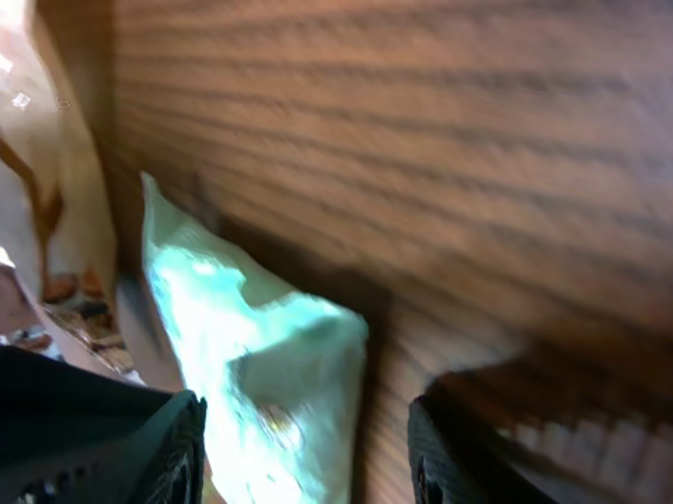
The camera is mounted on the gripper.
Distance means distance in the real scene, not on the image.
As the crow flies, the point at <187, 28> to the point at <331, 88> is 5 cm.
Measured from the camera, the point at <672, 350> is 6 cm away.
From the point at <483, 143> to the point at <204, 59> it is 8 cm.
